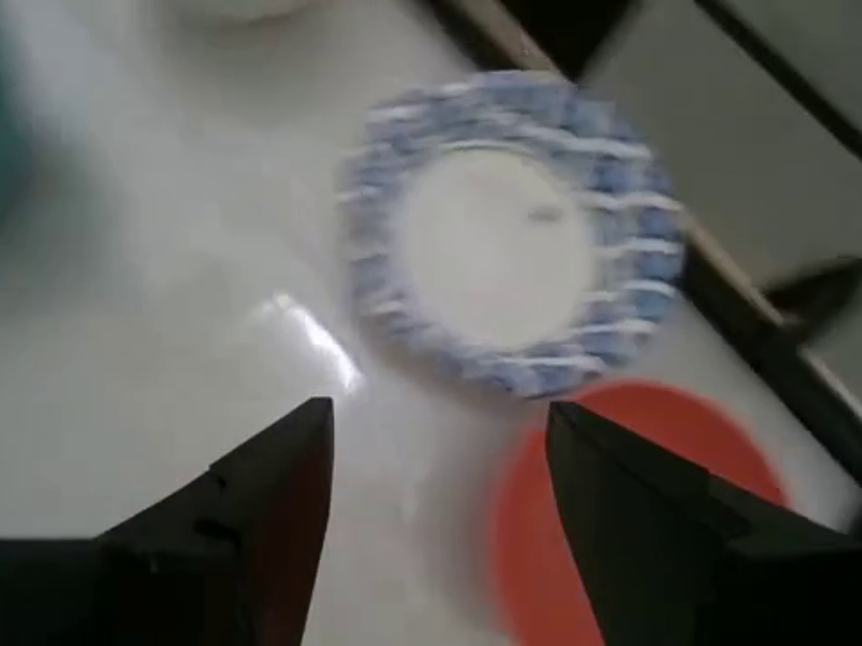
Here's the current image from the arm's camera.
**How far are the pincers' tips from the red bowl seen at (679, 427)?**
240 mm.

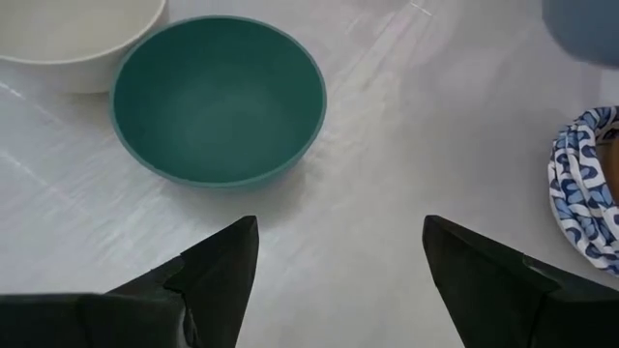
**How far are the pincers' tips from the green bowl seen at (219, 101)?**
211 mm.

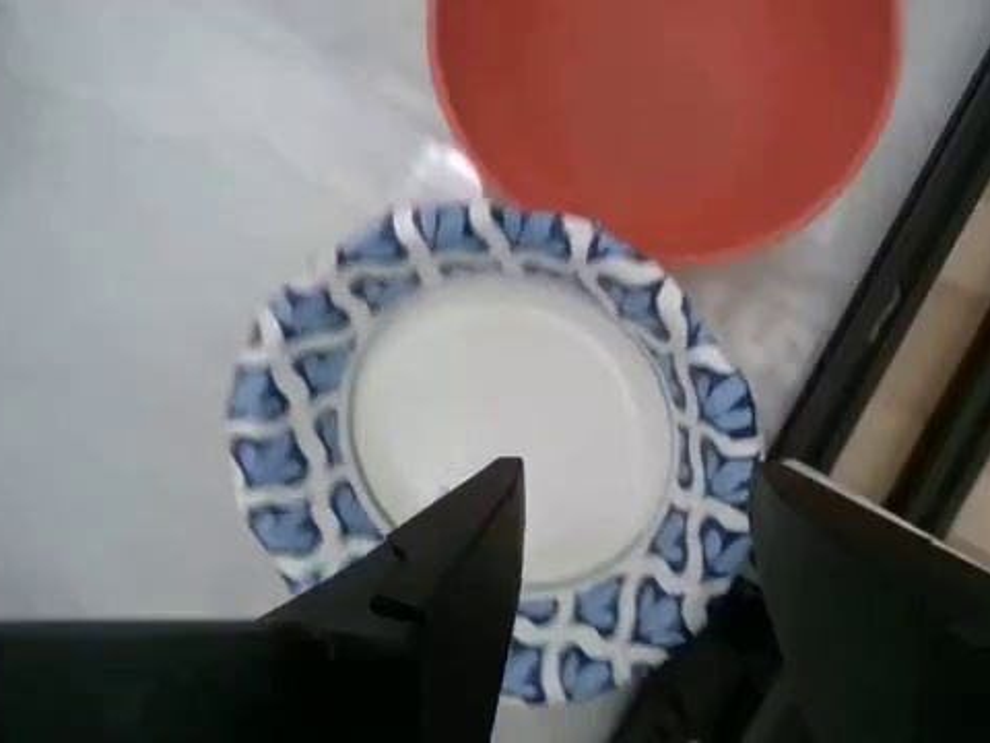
**How far are the pincers' tips from the red bowl seen at (663, 114)?**
214 mm.

